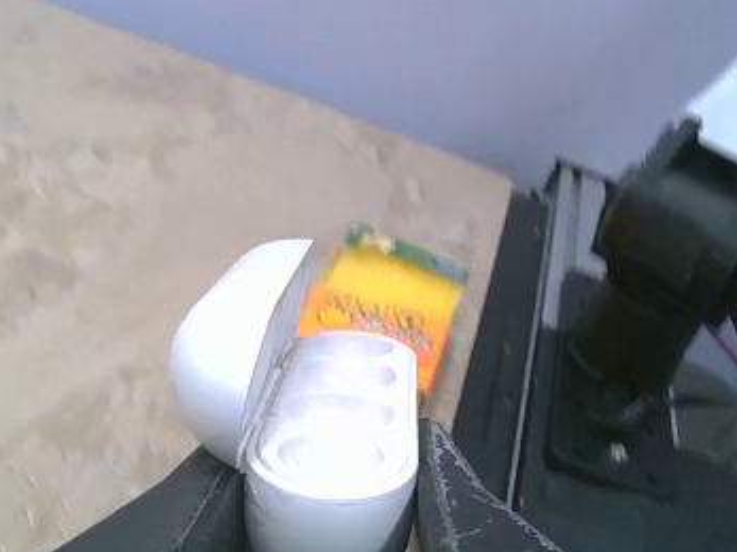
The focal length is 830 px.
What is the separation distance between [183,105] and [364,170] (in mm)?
149

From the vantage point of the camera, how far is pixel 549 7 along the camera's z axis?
0.681 meters

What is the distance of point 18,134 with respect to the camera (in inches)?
21.46

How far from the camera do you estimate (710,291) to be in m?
0.402

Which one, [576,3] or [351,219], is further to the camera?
[576,3]

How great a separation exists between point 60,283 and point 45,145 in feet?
0.486

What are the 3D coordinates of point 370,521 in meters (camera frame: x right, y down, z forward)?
(0.000, 0.032, 0.107)

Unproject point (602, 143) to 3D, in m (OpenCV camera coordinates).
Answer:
(0.204, -0.115, 0.724)

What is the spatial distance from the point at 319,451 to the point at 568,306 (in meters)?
0.460

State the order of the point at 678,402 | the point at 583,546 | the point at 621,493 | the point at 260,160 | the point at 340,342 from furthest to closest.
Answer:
the point at 260,160
the point at 678,402
the point at 621,493
the point at 583,546
the point at 340,342

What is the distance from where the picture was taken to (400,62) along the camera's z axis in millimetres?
732

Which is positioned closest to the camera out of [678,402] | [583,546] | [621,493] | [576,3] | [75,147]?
[583,546]

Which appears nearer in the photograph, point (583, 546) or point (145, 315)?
point (583, 546)

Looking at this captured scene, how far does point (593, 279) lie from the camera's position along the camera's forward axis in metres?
0.583

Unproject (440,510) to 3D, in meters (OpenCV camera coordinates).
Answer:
(0.009, 0.029, 0.100)

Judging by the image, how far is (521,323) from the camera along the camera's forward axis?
0.532 m

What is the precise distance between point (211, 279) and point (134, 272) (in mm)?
43

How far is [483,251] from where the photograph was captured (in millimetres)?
593

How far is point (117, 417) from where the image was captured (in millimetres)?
374

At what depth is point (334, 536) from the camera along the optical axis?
0.105 metres

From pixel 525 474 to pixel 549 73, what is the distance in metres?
0.406

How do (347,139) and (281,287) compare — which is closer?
(281,287)

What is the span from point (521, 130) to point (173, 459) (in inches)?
18.95
